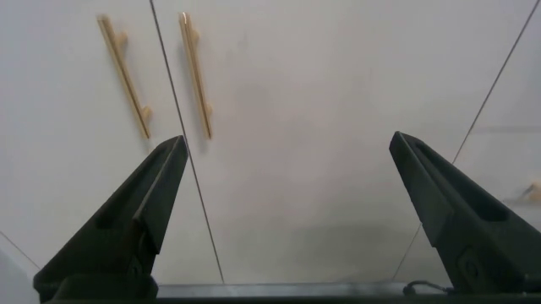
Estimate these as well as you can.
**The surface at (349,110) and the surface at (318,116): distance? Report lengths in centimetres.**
Just about 4.0 centimetres.

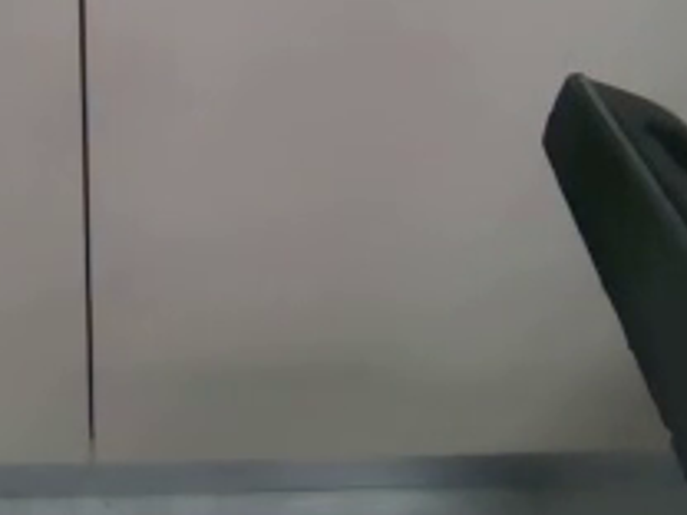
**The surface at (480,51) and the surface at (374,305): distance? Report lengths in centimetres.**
Just about 19.2 centimetres.

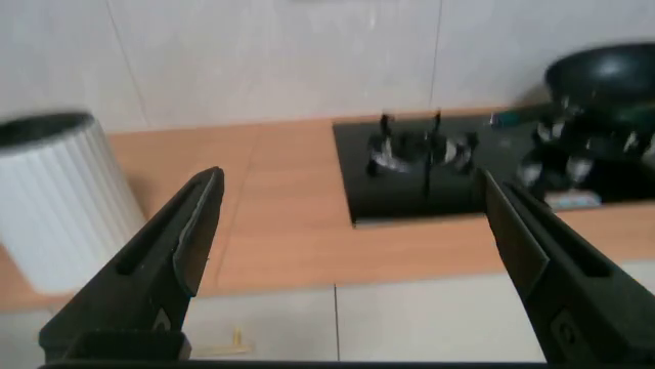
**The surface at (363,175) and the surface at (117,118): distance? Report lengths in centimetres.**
Just about 72.7 centimetres.

